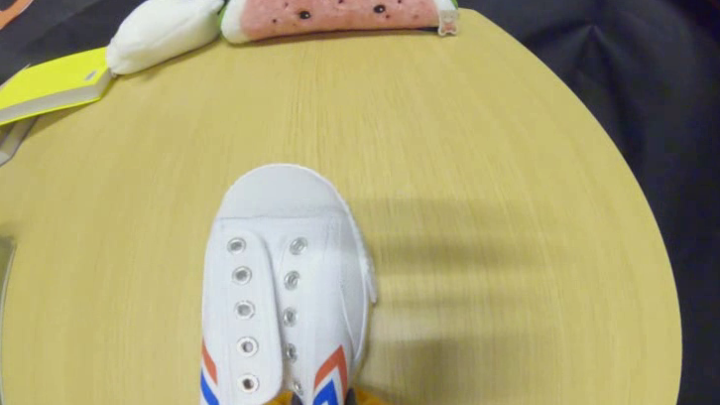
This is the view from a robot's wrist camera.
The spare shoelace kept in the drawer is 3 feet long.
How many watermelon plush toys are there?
Just one
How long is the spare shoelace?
The spare shoelace is 3 feet long.
What's the depth to the spot at pixel [531, 111]?
About 24.5 centimeters from the camera.
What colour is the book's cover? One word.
Yellow
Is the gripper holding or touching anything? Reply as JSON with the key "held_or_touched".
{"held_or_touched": "white shoe"}
How far is the white canvas shoe at [282, 295] from where the picture was taken?
It's 13.7 centimeters away.
